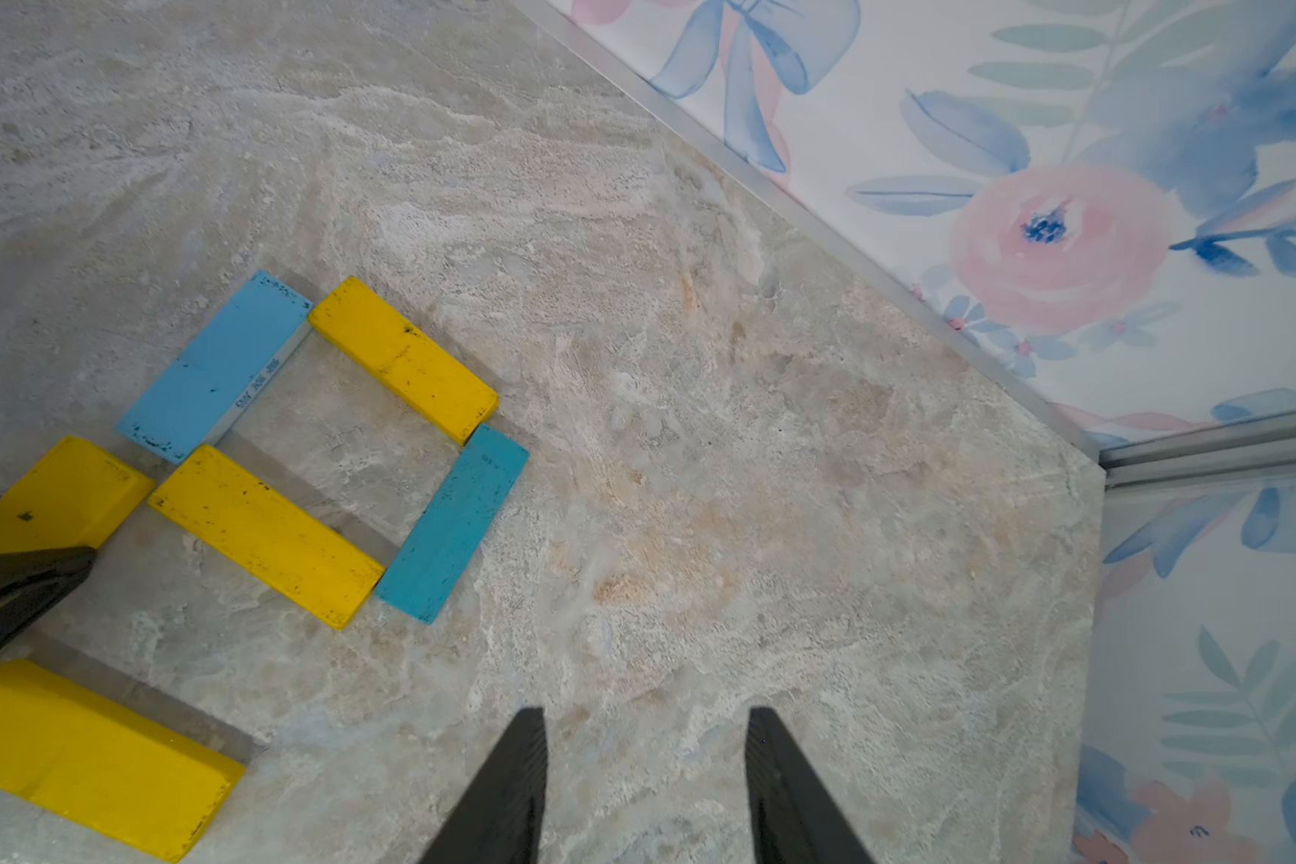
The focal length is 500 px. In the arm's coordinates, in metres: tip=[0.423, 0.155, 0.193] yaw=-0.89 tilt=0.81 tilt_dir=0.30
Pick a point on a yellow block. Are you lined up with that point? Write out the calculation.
Yellow block: pixel (59, 747)
Going straight down, the gripper lands at: (528, 651)
Gap right in the image: about -0.167 m
Gap up in the image: about -0.027 m
Image right, in the arm's axes = (cos(yaw), sin(yaw)) = (cos(-0.89), sin(-0.89)) = (0.629, -0.777)
Image up, in the arm's axes = (-sin(yaw), cos(yaw)) = (0.777, 0.629)
Move = gap right * image right + gap up * image up = -0.167 * (0.629, -0.777) + (-0.027) * (0.777, 0.629) = (-0.126, 0.113) m
Goal = tip + move = (0.423, 0.155) + (-0.126, 0.113) = (0.297, 0.268) m
Length of the move = sqrt((-0.126)^2 + 0.113^2) = 0.169 m
Lined up (within 0.02 m)? 0.169 >= 0.02, so no
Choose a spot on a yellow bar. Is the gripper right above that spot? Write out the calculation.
Yellow bar: pixel (213, 498)
Going straight down, the gripper lands at: (528, 651)
Gap right in the image: about -0.136 m
Gap up in the image: about 0.060 m
Image right, in the arm's axes = (cos(yaw), sin(yaw)) = (cos(-0.89), sin(-0.89)) = (0.629, -0.777)
Image up, in the arm's axes = (-sin(yaw), cos(yaw)) = (0.777, 0.629)
Move = gap right * image right + gap up * image up = -0.136 * (0.629, -0.777) + 0.060 * (0.777, 0.629) = (-0.039, 0.143) m
Goal = tip + move = (0.423, 0.155) + (-0.039, 0.143) = (0.384, 0.298) m
Length of the move = sqrt((-0.039)^2 + 0.143^2) = 0.148 m
Lined up (within 0.02 m)? 0.148 >= 0.02, so no
